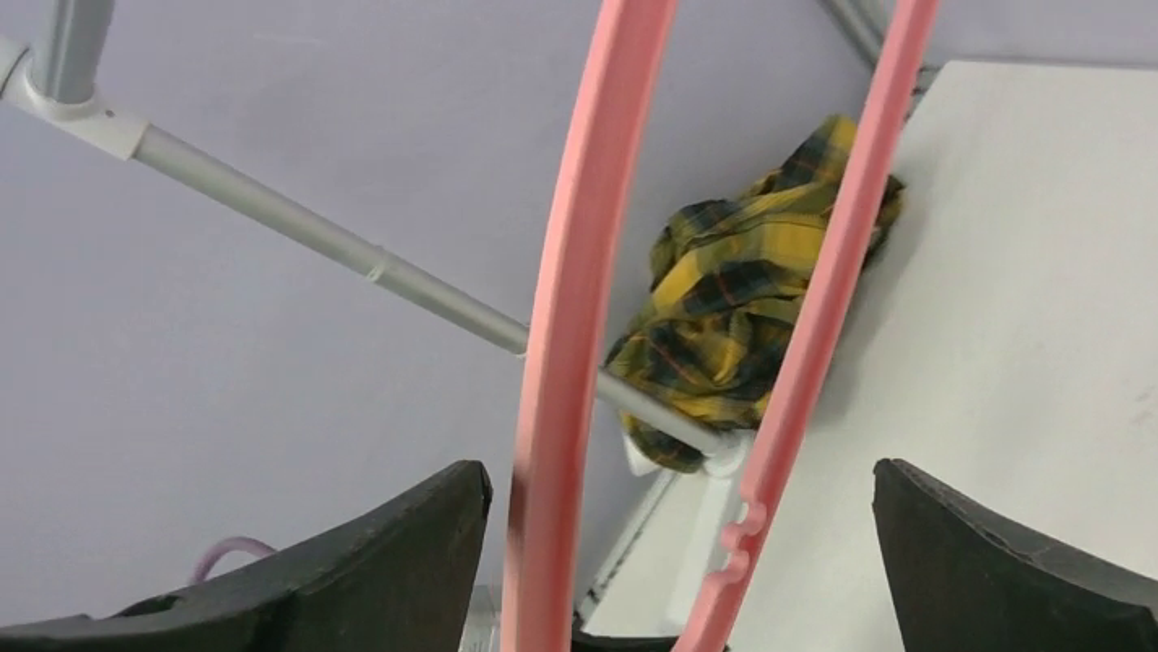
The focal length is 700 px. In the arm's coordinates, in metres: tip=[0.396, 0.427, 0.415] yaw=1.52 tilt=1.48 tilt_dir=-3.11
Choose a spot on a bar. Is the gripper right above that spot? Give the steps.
Bar: at (164, 153)
Spot straight below the gripper: (677, 471)
Error right in the picture ~ -0.262 m
Error up in the picture ~ 0.222 m
Picture right, in the arm's axes = (cos(yaw), sin(yaw)) = (cos(1.52), sin(1.52)) = (0.051, 0.999)
Picture up, in the arm's axes = (-sin(yaw), cos(yaw)) = (-0.999, 0.051)
Move = error right * picture right + error up * picture up = -0.262 * (0.051, 0.999) + 0.222 * (-0.999, 0.051) = (-0.235, -0.250) m
New position = tip + move = (0.396, 0.427) + (-0.235, -0.250) = (0.161, 0.177) m
Distance to move = sqrt((-0.235)**2 + (-0.250)**2) = 0.343 m
Lined up (within 0.02 m)? 0.343 >= 0.02, so no
